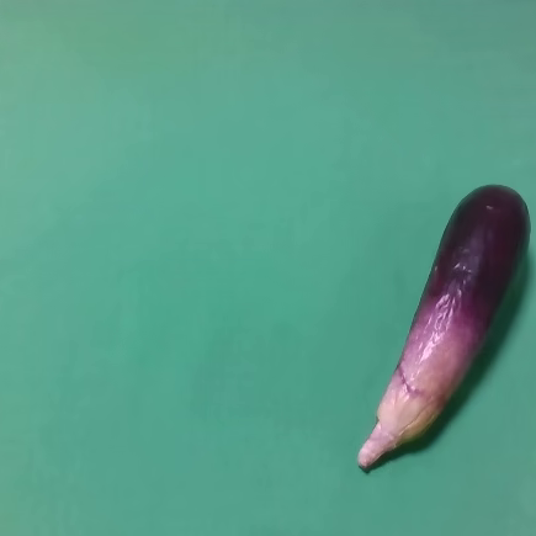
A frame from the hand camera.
Quick one: is the purple eggplant near (x=452, y=318) leftward of the tool tip?

no

how far forward along the tool axis is the purple eggplant near (x=452, y=318) relative to the finger tips

8.7 inches

